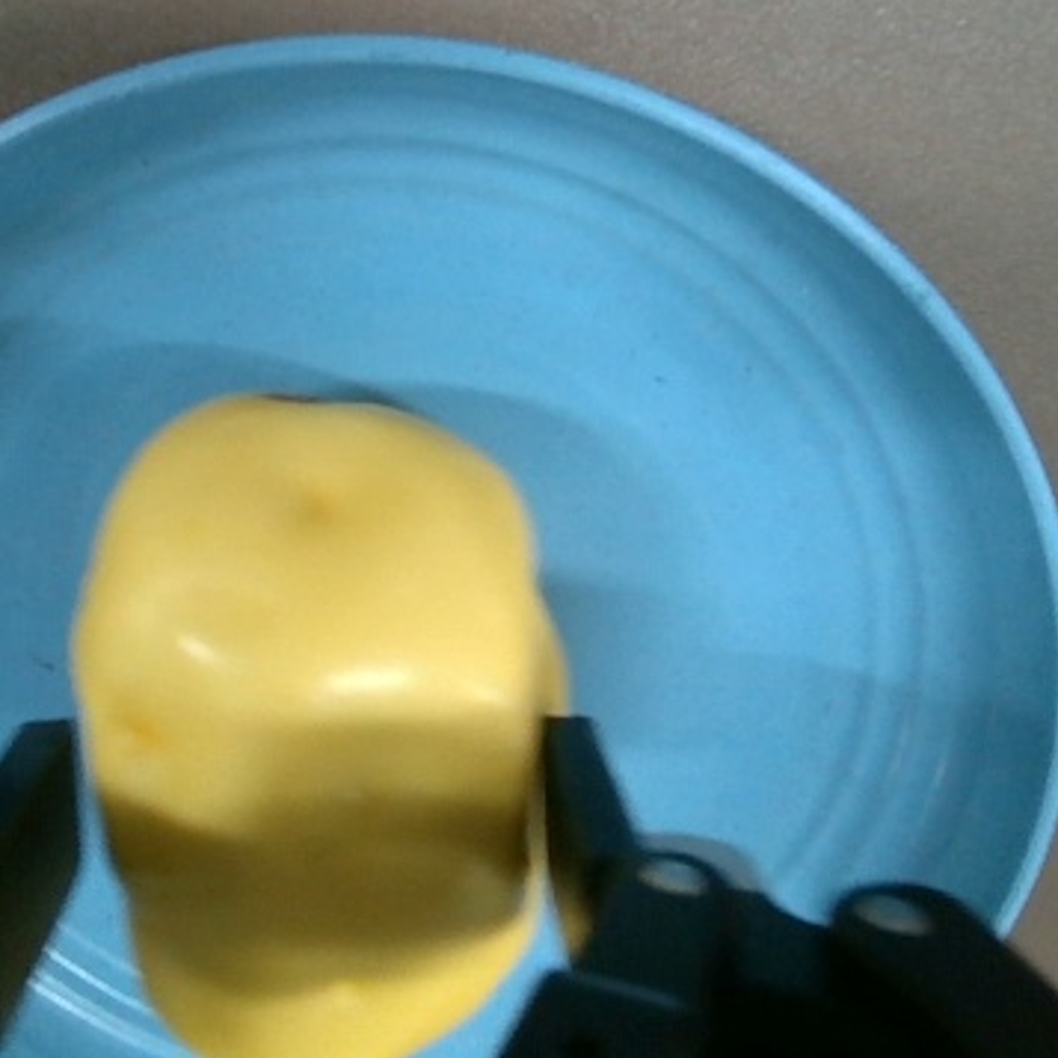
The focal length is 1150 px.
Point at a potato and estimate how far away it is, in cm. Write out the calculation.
Pixel: (306, 706)
Edges: (84, 737), (540, 737)
Span in pixels = 540 - 84 = 456 px
Actual span ~ 5.8 cm
Depth = focal length * actual span / span in pixels = 1150 * 5.8 / 456 = 14.6 cm
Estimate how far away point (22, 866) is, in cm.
13.7
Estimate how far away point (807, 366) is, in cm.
15.8
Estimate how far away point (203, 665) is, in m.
0.138
